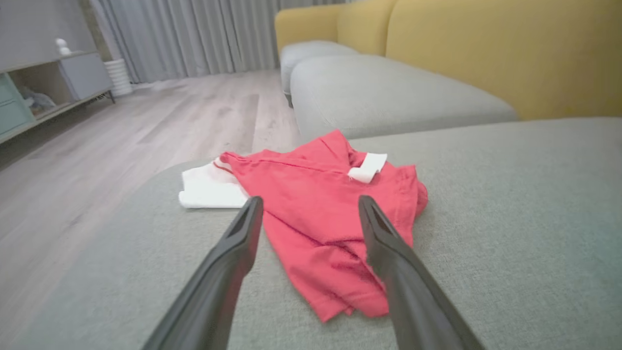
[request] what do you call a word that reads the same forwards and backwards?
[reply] it's called a palindrome.
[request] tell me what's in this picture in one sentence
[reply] a gripper's two dark fingers point at a crumpled red and white piece of cloth on a grey sofa seat, with yellow backrests, a wood-look floor and grey curtains behind.
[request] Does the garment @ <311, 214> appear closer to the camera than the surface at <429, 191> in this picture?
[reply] Yes
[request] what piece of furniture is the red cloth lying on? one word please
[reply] sofa
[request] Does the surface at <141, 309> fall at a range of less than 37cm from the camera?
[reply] Yes
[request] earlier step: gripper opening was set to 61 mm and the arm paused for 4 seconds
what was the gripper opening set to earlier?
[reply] 61 mm
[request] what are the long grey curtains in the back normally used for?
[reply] they're used to cover a window and block light or give privacy.
